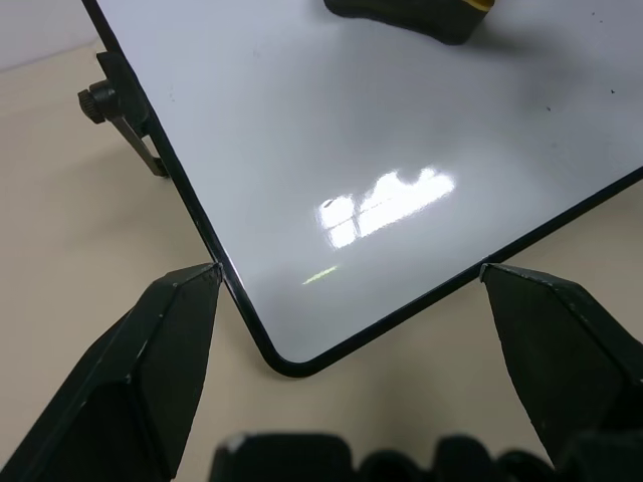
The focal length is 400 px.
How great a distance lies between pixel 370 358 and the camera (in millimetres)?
138

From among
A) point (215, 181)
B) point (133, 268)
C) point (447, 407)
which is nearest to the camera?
point (447, 407)

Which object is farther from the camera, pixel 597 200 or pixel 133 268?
pixel 133 268

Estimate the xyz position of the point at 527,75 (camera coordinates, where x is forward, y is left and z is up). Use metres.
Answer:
(0.169, -0.089, 0.073)

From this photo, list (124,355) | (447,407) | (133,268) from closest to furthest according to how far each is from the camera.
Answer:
(124,355) < (447,407) < (133,268)

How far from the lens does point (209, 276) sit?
0.095 m

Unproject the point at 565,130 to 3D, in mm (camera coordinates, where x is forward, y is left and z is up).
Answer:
(165, -103, 48)

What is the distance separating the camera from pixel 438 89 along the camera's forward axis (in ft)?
0.529

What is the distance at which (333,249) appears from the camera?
14.1 centimetres

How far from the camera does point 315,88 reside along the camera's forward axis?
0.153 metres

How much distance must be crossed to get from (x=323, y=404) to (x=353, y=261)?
4.9cm

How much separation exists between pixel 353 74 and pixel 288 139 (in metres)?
0.039

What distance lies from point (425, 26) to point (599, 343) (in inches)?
5.76

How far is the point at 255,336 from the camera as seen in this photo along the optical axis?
0.437ft

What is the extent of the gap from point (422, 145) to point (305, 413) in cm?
10.7

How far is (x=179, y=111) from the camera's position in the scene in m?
0.143

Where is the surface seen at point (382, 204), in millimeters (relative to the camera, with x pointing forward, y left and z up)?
(147, -23, 15)

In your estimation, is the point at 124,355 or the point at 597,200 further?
the point at 597,200

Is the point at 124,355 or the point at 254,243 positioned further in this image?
the point at 254,243

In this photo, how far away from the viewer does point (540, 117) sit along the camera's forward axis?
0.165m

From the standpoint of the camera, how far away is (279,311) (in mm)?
135

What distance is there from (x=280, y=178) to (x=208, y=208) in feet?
0.091
